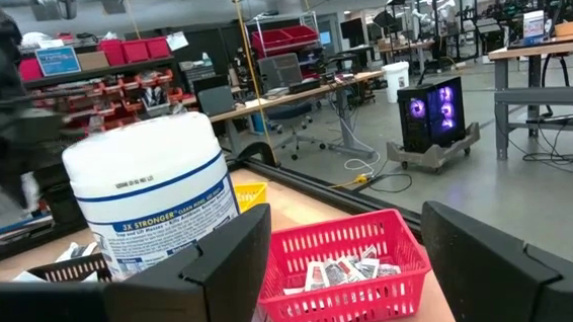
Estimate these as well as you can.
[request] What is the remaining forward travel for the fingers to reach the yellow tray near (249,191), in centimeters?
[reply] Looks like 38.8 centimeters.
[request] How far apart are the jaw tips and the red tray near (310,313), in centimeters?
[reply] That's about 21.3 centimeters.
[request] Which way should the end effector shift to line up with the yellow tray near (249,191), left or right?
[reply] Confirmed: left.
